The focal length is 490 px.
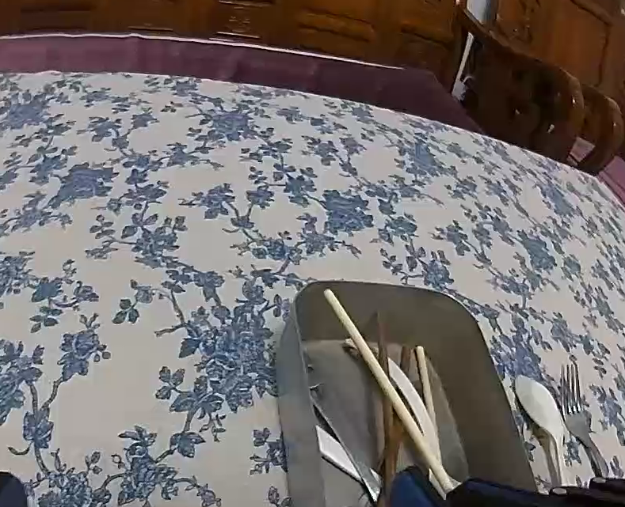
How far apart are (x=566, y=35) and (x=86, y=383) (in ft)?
5.308

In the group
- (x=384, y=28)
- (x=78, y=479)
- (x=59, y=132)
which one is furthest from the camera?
(x=384, y=28)

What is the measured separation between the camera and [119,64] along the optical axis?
88.5cm

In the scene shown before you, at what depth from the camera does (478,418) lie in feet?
0.904

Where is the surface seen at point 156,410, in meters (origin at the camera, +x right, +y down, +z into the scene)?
(-0.084, 0.085, 0.245)

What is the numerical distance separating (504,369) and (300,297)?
0.186 meters

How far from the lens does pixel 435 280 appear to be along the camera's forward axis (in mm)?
404

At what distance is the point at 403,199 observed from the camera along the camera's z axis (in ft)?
1.608

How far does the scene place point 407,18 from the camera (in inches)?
47.55

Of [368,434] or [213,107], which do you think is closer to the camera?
[368,434]

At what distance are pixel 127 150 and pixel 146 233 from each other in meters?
0.128

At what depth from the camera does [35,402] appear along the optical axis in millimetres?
226

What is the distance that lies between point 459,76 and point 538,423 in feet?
3.711

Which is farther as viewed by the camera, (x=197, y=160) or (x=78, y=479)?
(x=197, y=160)

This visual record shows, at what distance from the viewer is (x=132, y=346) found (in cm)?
27.3

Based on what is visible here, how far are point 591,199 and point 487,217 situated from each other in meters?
0.325

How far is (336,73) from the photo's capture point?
108.8cm

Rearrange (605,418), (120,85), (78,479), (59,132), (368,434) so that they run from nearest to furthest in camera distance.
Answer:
(78,479), (368,434), (605,418), (59,132), (120,85)

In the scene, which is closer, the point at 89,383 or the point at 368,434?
the point at 89,383

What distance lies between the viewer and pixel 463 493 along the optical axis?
191mm

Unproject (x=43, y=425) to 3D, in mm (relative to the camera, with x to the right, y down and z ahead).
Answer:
(-141, 89, 217)

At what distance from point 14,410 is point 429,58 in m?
1.321

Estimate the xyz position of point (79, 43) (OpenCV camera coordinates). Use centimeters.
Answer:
(-49.7, -51.0, 95.8)
